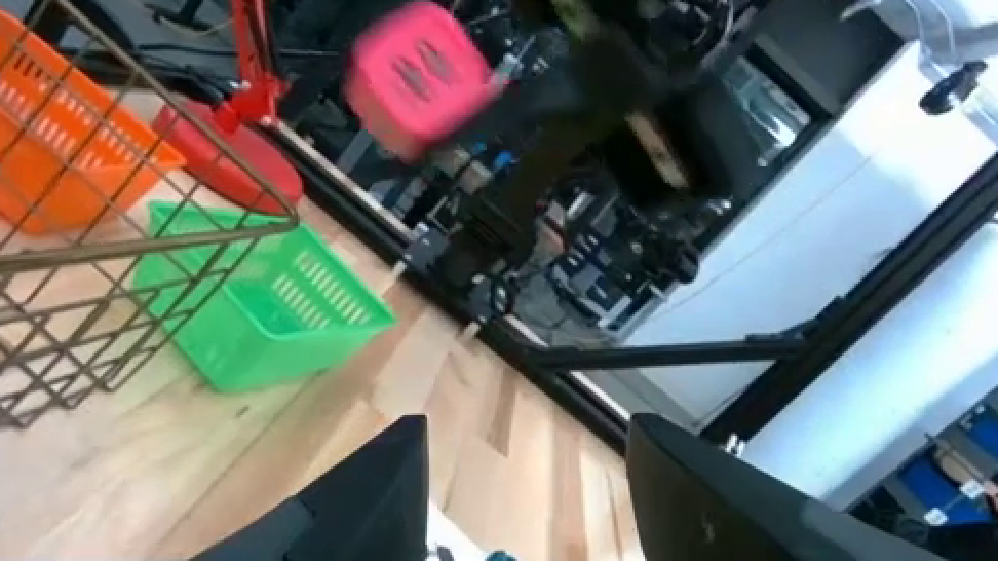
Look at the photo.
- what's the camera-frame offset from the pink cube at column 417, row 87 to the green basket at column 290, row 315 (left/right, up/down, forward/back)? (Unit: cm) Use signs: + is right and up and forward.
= [-12.0, -6.3, 29.6]
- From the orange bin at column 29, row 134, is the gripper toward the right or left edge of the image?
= right
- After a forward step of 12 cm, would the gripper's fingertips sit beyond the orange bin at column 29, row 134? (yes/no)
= no
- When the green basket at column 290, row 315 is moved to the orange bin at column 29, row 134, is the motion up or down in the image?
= up
